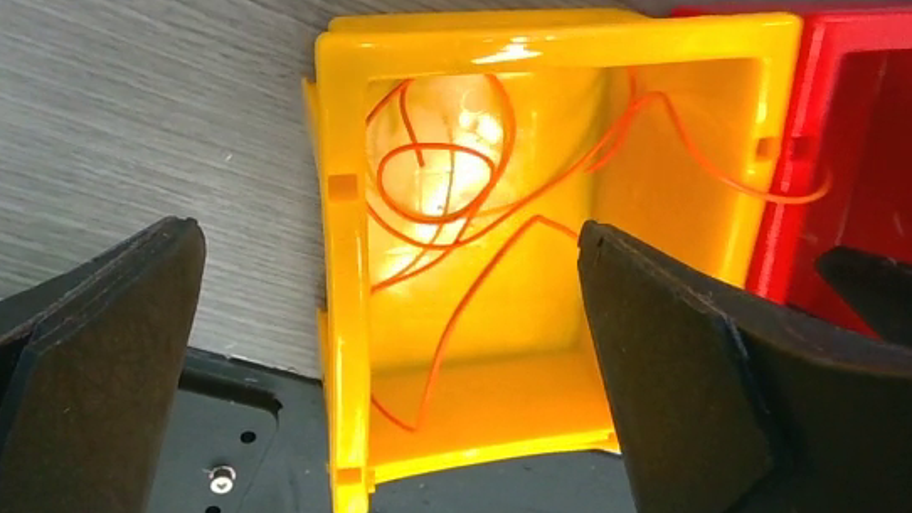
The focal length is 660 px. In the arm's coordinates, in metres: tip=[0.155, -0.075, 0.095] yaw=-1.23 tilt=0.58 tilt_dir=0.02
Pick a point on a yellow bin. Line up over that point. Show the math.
Yellow bin: at (515, 392)
Going straight down, the gripper lands at: (381, 224)
Gap right in the image ≈ 0.064 m
Gap up in the image ≈ -0.104 m
Image right, in the arm's axes = (cos(yaw), sin(yaw)) = (cos(-1.23), sin(-1.23)) = (0.334, -0.942)
Image up, in the arm's axes = (-sin(yaw), cos(yaw)) = (0.942, 0.334)
Move = gap right · image right + gap up · image up = 0.064 · (0.334, -0.942) + (-0.104) · (0.942, 0.334) = (-0.077, -0.095) m
New position = tip + move = (0.155, -0.075) + (-0.077, -0.095) = (0.078, -0.170) m
Length of the move = √((-0.077)² + (-0.095)²) = 0.122 m
Already lined up (within 0.02 m)? 0.122 ≥ 0.02, so no
